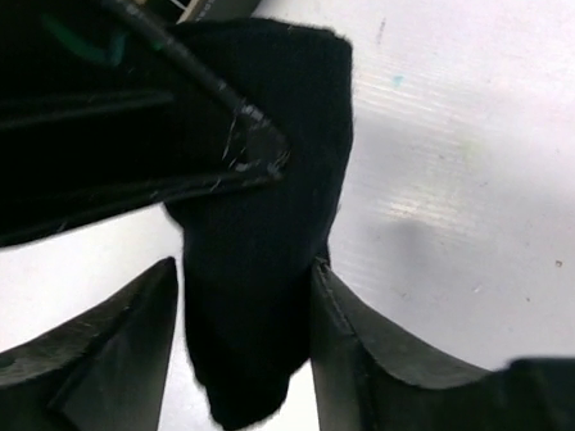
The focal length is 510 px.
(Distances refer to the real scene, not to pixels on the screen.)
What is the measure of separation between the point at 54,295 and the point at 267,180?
276 mm

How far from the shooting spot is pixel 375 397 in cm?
6.1

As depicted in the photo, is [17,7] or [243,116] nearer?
[17,7]

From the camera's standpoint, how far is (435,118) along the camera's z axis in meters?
0.28

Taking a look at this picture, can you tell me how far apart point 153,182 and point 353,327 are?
0.06m

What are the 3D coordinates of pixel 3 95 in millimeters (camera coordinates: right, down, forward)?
(-56, -24, 96)

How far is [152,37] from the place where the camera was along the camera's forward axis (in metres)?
0.10

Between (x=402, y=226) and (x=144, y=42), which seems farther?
(x=402, y=226)

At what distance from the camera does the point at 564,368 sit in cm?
3.5

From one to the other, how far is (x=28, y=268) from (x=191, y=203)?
0.926 ft

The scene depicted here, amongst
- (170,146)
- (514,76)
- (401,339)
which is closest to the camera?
(401,339)

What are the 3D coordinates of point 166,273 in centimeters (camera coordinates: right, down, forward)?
(-3.3, 1.6, 13.6)

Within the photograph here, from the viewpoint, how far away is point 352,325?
9.7 centimetres

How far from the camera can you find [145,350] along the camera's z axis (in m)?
0.11

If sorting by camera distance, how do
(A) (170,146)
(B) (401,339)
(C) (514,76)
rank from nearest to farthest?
1. (B) (401,339)
2. (A) (170,146)
3. (C) (514,76)

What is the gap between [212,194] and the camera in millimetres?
124

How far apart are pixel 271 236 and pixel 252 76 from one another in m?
0.04

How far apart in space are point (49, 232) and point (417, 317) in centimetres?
21.0

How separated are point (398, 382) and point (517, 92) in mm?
251

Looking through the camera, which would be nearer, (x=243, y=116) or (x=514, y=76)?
(x=243, y=116)

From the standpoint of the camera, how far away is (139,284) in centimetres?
12.3

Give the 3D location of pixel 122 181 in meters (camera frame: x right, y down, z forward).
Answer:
(-0.037, -0.008, 0.112)

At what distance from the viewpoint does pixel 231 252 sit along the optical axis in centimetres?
13.0
